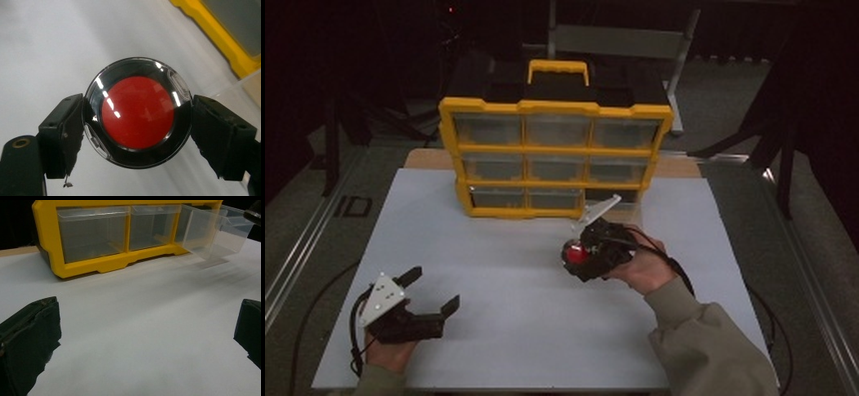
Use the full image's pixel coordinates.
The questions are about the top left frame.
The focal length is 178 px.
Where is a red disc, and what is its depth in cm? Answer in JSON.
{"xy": [136, 111], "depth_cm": 8.2}
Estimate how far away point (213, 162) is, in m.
0.075
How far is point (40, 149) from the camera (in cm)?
6.8
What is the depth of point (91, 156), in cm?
19.9
